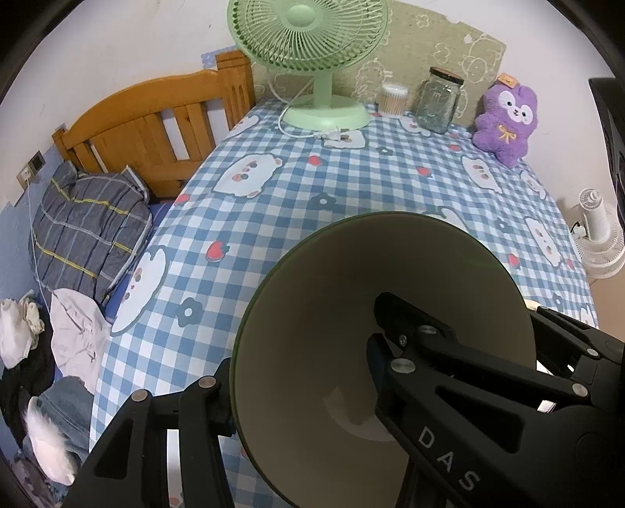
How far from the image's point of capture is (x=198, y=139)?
544 millimetres

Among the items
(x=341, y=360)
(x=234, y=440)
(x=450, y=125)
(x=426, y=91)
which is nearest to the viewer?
(x=341, y=360)

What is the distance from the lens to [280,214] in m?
0.256

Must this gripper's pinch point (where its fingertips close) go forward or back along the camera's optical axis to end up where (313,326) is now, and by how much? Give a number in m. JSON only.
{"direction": "back", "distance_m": 0.026}

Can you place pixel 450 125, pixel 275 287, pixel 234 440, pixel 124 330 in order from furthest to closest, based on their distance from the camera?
pixel 450 125 > pixel 124 330 > pixel 234 440 > pixel 275 287

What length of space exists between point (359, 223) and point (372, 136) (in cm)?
34.5

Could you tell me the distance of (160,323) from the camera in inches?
7.42

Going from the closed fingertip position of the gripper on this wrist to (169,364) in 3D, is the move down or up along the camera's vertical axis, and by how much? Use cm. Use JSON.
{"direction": "down", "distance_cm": 4.5}

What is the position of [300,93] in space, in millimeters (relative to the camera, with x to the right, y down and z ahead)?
(-29, -350, 370)

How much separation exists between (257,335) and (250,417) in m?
0.028

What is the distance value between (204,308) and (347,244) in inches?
6.16

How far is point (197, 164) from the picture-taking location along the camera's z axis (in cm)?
62.5

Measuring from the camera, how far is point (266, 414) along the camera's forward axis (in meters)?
0.068

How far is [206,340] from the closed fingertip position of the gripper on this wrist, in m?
0.110

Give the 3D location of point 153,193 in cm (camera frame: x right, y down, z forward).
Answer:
(-62.1, -30.7, 73.1)

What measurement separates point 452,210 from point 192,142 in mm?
672

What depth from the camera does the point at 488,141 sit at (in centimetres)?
35.5

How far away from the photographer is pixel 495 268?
0.295 feet

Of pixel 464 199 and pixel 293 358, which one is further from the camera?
pixel 464 199

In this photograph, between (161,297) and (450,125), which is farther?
(450,125)

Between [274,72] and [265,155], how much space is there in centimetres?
30.3

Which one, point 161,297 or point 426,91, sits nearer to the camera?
point 161,297

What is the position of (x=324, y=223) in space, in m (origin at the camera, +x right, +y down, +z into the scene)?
(0.010, -0.053, 0.252)

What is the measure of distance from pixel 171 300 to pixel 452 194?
1.227 ft

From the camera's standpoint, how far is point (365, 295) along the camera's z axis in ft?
0.379

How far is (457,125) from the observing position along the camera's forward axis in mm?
427

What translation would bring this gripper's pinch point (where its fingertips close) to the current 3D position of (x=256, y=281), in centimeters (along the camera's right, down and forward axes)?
(-5.3, -2.7, 8.4)
